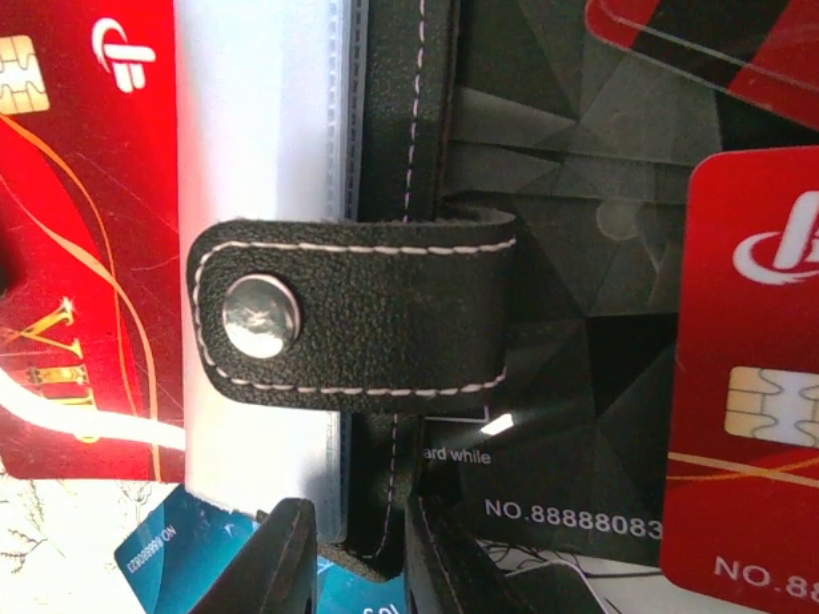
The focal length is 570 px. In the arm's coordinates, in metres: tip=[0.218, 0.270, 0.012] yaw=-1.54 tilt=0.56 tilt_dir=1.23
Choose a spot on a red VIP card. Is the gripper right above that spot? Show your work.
Red VIP card: at (791, 502)
Where the gripper would land: (368, 528)
Error right in the image ≈ 0.055 m
Error up in the image ≈ 0.020 m
Image right, in the arm's axes = (cos(yaw), sin(yaw)) = (cos(-1.54), sin(-1.54)) = (0.031, -1.000)
Image up, in the arm's axes = (-sin(yaw), cos(yaw)) = (1.000, 0.031)
Move = error right × image right + error up × image up = 0.055 × (0.031, -1.000) + 0.020 × (1.000, 0.031) = (0.022, -0.054) m
New position = tip + move = (0.218, 0.270) + (0.022, -0.054) = (0.240, 0.216) m
Distance to move = √(0.022² + (-0.054)²) = 0.058 m
Lined up (within 0.02 m)? 0.058 ≥ 0.02, so no
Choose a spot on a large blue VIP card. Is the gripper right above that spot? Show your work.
Large blue VIP card: at (187, 540)
Where the gripper would land: (368, 528)
Error right in the image ≈ -0.051 m
Error up in the image ≈ -0.022 m
Image right, in the arm's axes = (cos(yaw), sin(yaw)) = (cos(-1.54), sin(-1.54)) = (0.031, -1.000)
Image up, in the arm's axes = (-sin(yaw), cos(yaw)) = (1.000, 0.031)
Move = error right × image right + error up × image up = -0.051 × (0.031, -1.000) + (-0.022) × (1.000, 0.031) = (-0.024, 0.050) m
New position = tip + move = (0.218, 0.270) + (-0.024, 0.050) = (0.194, 0.320) m
Distance to move = √((-0.024)² + 0.050²) = 0.055 m
Lined up (within 0.02 m)? 0.055 ≥ 0.02, so no
